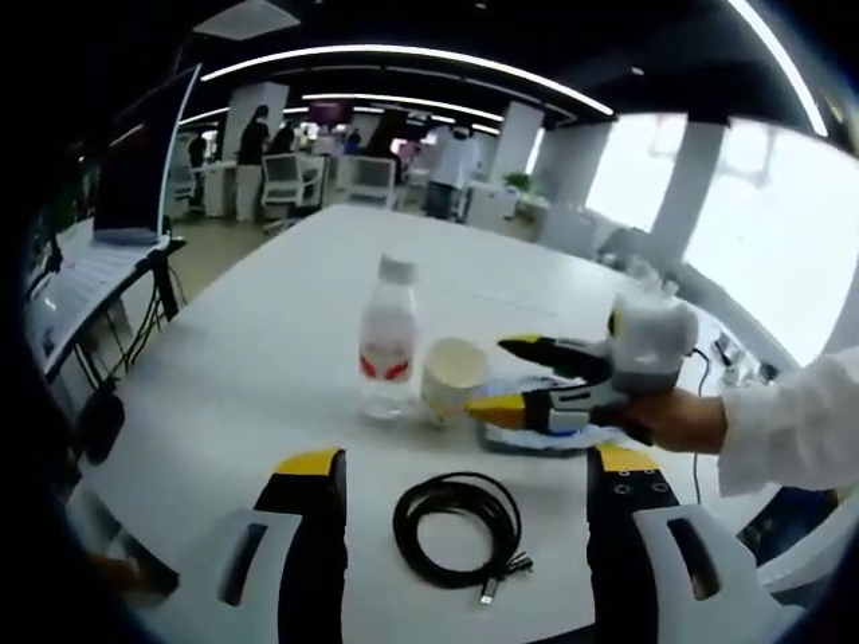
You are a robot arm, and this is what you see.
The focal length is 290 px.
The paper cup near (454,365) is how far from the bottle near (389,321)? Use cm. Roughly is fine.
Best guess: 8 centimeters.
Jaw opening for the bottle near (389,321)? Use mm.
About 48 millimeters, judging by the image.
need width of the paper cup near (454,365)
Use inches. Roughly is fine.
2 inches or so.
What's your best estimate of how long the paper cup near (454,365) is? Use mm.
I'd say 86 millimeters.
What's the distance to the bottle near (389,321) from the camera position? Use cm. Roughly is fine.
Somewhere near 23 centimeters.
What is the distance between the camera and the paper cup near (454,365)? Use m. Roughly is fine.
About 0.28 meters from the camera.
